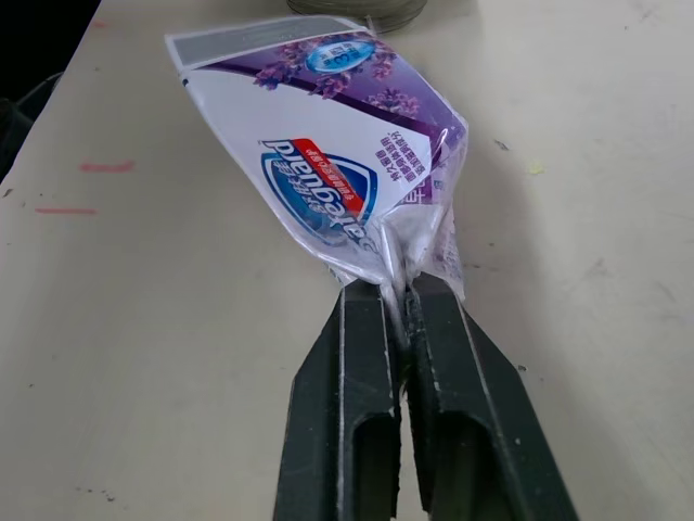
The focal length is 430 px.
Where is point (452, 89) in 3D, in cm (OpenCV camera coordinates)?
(4.3, -6.9, 17.1)

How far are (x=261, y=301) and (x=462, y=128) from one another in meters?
0.078

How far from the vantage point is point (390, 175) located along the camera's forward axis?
0.369 feet

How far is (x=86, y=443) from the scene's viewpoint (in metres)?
0.108

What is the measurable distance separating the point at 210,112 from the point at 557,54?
152 mm

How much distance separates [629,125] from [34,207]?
222 mm

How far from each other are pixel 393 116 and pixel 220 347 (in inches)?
3.27

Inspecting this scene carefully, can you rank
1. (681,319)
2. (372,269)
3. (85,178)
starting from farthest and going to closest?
(85,178) → (681,319) → (372,269)

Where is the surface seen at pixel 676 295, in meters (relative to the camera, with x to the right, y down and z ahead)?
(0.099, 0.011, 0.125)

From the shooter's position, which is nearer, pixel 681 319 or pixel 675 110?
pixel 681 319

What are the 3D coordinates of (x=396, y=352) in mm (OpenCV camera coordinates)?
(9, 17, 77)

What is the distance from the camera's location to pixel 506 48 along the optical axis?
0.185m

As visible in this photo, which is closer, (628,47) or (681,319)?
(681,319)

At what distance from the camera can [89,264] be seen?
13.5 centimetres

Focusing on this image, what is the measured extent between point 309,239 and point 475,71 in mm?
122

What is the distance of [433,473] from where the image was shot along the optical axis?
6.5 cm

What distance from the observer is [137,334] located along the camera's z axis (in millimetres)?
123

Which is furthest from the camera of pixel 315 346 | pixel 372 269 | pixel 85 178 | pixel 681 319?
pixel 85 178

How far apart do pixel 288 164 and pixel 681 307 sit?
0.401 ft

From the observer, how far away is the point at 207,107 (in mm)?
122

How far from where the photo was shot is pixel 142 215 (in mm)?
143

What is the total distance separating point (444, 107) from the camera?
0.127 meters
